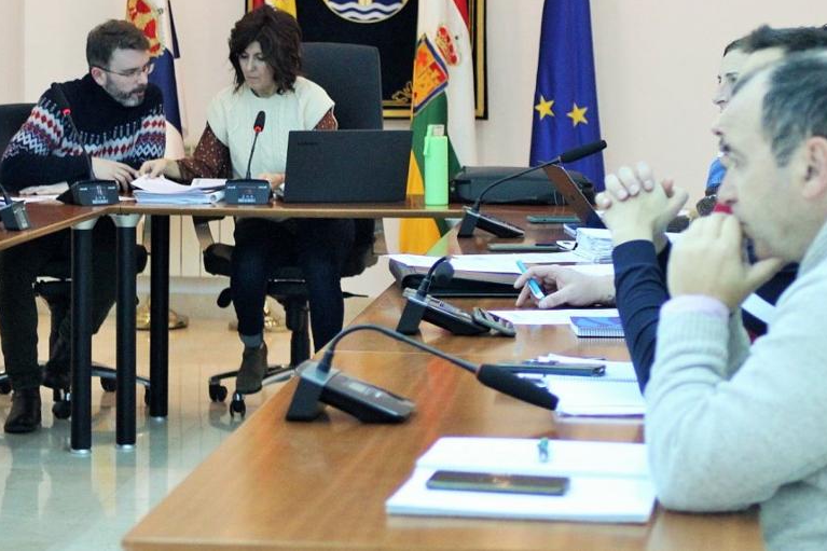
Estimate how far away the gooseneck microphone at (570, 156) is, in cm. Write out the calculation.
Edge pixels: (457, 236), (604, 140)
Actual size parallel to the image plane ≈ 41.4 cm
Size in pixels = √((604 - 457)² + (236 - 140)²) = 176 px
Focal length ≈ 1530 px
Depth = focal length · actual size / size in pixels = 1530 · 41.4 / 176 = 359.9 cm
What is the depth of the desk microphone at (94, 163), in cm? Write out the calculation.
Edge pixels: (56, 83), (79, 203)
Actual size parallel to the image plane ≈ 34.8 cm
Size in pixels = √((79 - 56)² + (203 - 83)²) = 122 px
Depth = focal length · actual size / size in pixels = 1530 · 34.8 / 122 = 436.4 cm
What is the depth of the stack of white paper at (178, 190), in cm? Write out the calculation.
Edge pixels: (132, 190), (222, 194)
Actual size parallel to the image plane ≈ 26.5 cm
Size in pixels = √((222 - 132)² + (194 - 190)²) = 90 px
Depth = focal length · actual size / size in pixels = 1530 · 26.5 / 90 = 450.5 cm
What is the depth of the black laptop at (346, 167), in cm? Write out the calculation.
Edge pixels: (286, 167), (409, 167)
Actual size parallel to the image plane ≈ 35.0 cm
Size in pixels = 409 - 286 = 123 px
Depth = focal length · actual size / size in pixels = 1530 · 35.0 / 123 = 435.4 cm
